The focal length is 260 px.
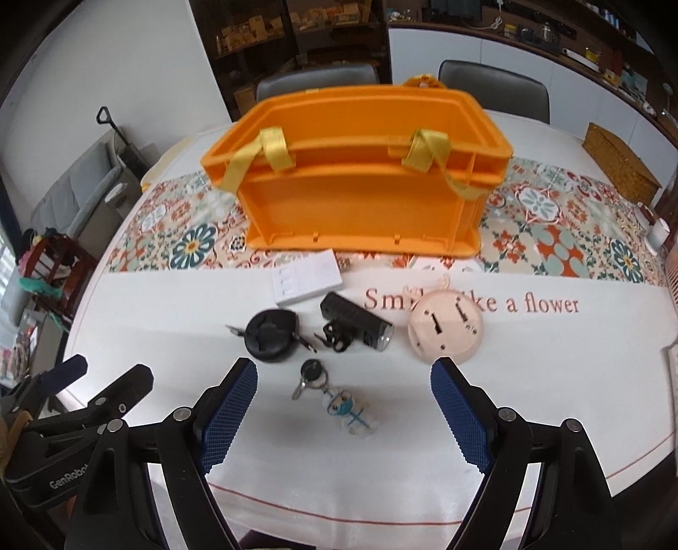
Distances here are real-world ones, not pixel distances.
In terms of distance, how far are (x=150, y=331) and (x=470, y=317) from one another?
396 millimetres

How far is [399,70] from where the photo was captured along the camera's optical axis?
78.6 cm

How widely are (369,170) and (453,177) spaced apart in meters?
0.071

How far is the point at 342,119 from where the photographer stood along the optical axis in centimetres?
31.3

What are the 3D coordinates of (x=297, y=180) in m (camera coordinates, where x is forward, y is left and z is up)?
(0.231, 0.044, 0.106)

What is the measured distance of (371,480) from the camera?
0.184 metres

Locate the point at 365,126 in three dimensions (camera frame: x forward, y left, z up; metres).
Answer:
(0.319, -0.032, 0.236)

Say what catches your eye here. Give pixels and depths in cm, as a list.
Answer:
- black round reel [271,335]: 24.3 cm
- black flashlight [356,320]: 23.4 cm
- pink round clock [445,332]: 21.0 cm
- orange crate [360,186]: 23.2 cm
- figure charm [335,398]: 20.4 cm
- white flat box [306,277]: 28.1 cm

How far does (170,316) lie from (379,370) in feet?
0.918

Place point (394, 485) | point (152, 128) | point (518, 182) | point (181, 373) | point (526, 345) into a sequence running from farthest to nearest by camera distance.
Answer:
point (152, 128) → point (518, 182) → point (181, 373) → point (526, 345) → point (394, 485)

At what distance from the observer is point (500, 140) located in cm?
17.1

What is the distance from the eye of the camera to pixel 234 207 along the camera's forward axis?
0.396 meters

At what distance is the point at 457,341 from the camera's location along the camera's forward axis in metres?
0.206

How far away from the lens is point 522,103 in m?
0.493

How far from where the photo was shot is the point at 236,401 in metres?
0.093

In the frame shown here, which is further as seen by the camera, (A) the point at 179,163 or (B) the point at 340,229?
(A) the point at 179,163

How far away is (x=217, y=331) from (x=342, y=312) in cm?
15.5

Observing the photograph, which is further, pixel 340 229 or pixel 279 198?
pixel 340 229
